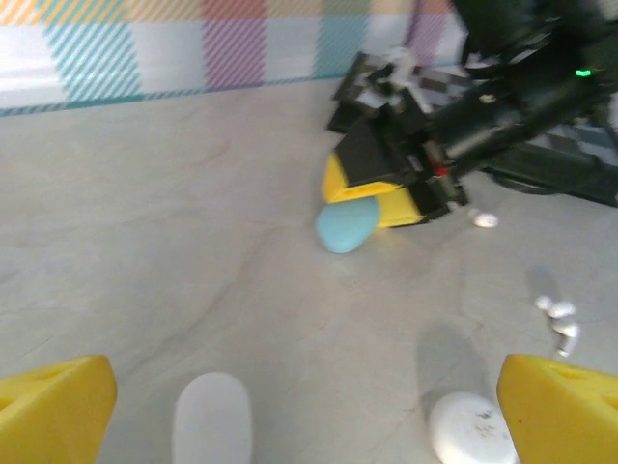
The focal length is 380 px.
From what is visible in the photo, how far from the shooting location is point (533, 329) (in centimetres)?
29.8

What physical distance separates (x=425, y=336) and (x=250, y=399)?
0.135m

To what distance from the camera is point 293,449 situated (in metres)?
0.216

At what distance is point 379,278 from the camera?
1.033 feet

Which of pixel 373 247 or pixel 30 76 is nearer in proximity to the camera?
pixel 373 247

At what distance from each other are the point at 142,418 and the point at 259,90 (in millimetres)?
442

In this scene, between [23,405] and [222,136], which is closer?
[23,405]

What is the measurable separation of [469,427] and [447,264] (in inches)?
5.91

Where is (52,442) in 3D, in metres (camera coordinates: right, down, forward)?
(-0.047, 0.039, 0.070)

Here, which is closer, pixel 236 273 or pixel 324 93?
pixel 236 273

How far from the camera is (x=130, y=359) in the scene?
24.2 centimetres

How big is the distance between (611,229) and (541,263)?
12.5cm

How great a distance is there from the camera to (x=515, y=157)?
43.3 centimetres

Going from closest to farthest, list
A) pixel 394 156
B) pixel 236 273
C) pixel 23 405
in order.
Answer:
1. pixel 23 405
2. pixel 394 156
3. pixel 236 273

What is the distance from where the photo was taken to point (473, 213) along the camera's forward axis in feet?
1.260

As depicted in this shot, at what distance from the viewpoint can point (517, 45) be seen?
24.5 cm

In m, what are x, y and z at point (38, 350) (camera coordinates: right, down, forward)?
(-0.168, 0.074, 0.237)

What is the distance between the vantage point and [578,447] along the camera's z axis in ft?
0.213

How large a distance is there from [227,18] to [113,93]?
17.6 centimetres

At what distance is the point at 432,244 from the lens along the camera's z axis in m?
0.353

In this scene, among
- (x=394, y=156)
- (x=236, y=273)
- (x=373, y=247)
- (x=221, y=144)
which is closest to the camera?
(x=394, y=156)

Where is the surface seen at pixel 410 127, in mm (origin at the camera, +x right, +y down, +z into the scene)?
(76, -75, 267)

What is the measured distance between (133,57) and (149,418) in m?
0.427
